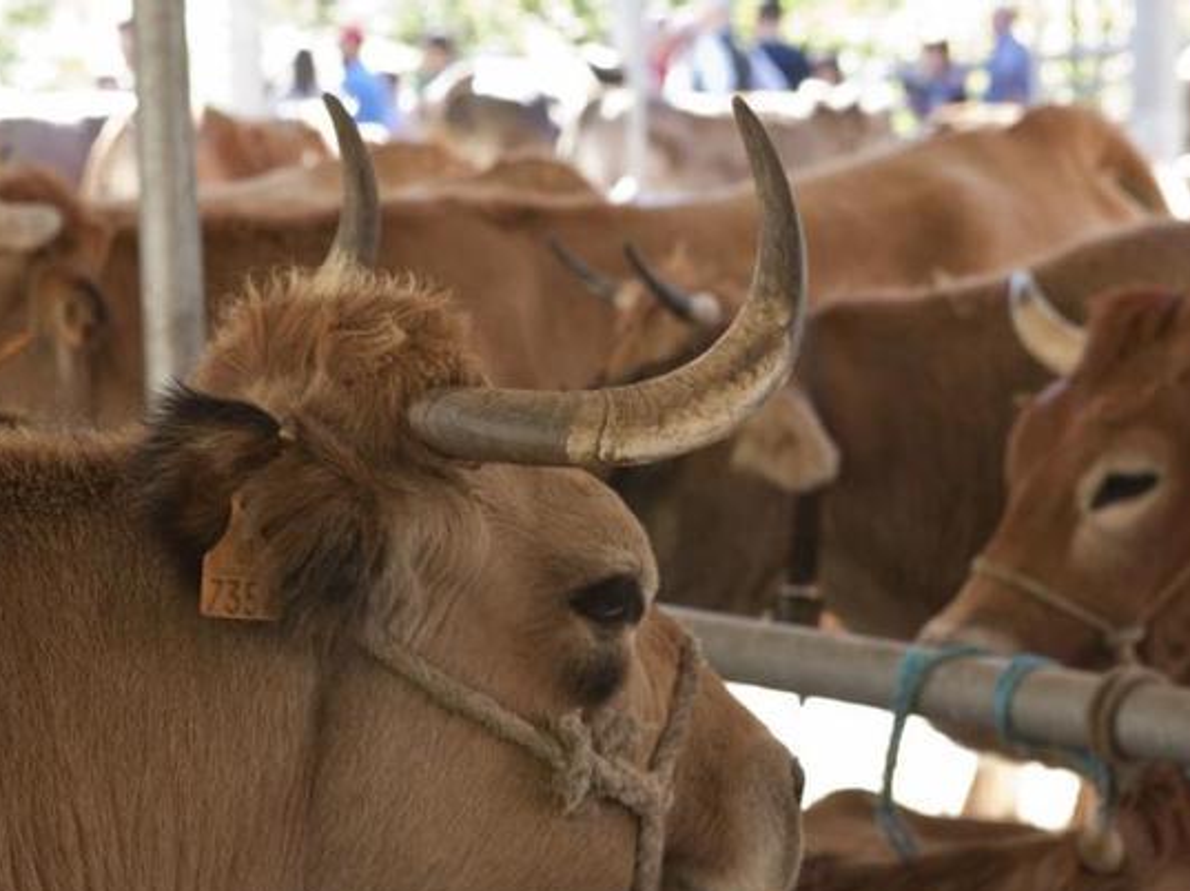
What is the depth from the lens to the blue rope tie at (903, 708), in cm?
325.6
